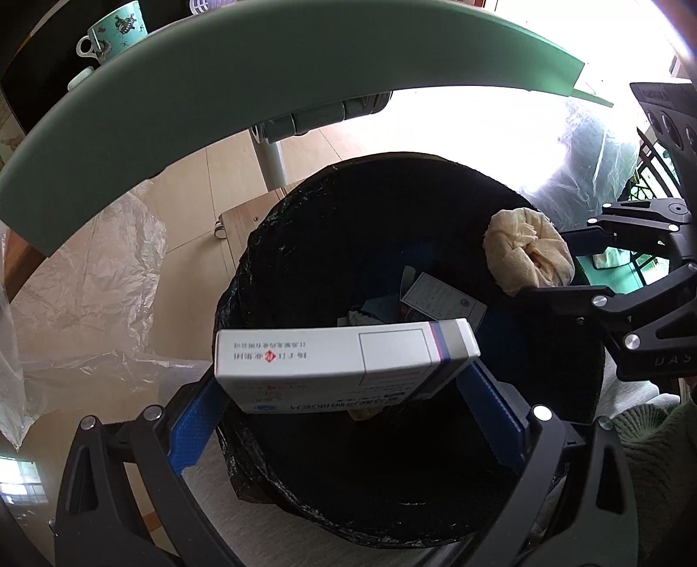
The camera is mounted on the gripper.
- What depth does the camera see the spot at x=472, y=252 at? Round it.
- approx. 22 centimeters
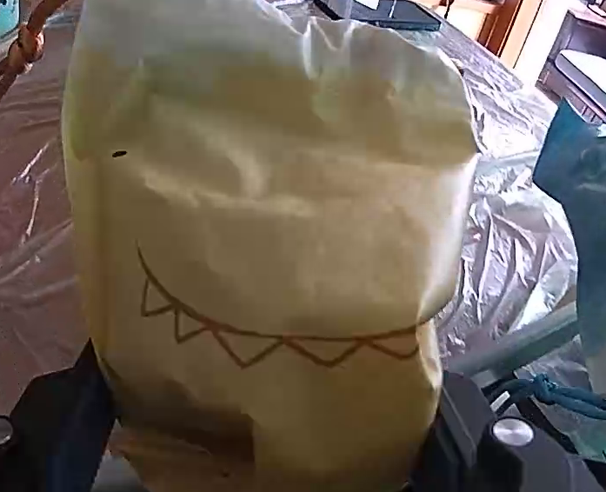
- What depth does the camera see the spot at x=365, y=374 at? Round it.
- approx. 8 centimeters
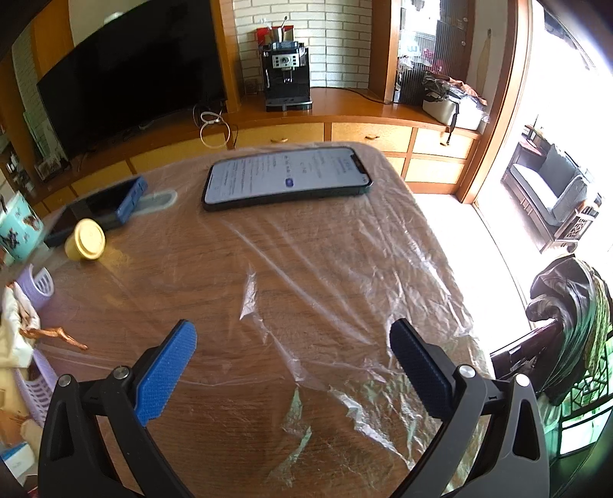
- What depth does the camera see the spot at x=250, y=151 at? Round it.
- approx. 23 centimeters
